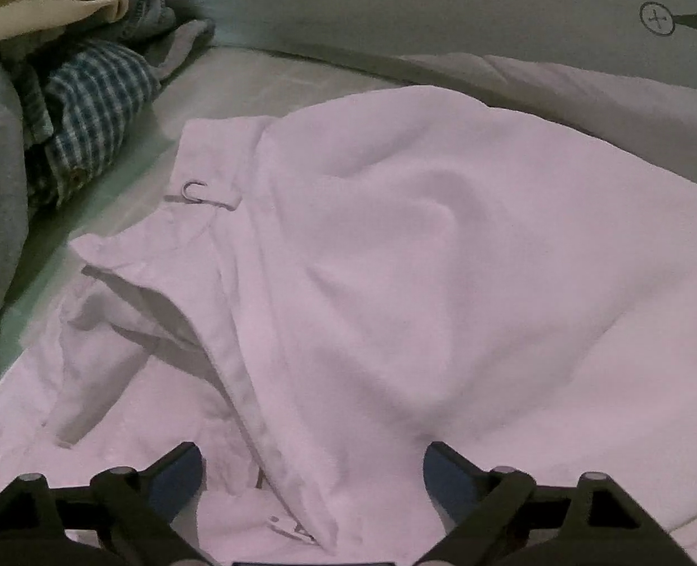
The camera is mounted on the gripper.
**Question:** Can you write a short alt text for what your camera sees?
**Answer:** A pale pink garment lies spread out in front of two dark gripper fingers, with other folded clothes in the upper left corner.

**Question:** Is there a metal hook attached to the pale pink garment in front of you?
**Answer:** Yes, a small metal hook is fixed near its upper left edge.

**Question:** is the camera less than 80 millimetres away from the checked shirt at (x=89, y=101)
Answer yes or no.
**Answer:** no

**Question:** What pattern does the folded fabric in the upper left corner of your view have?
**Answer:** It has a dark blue and white checked pattern.

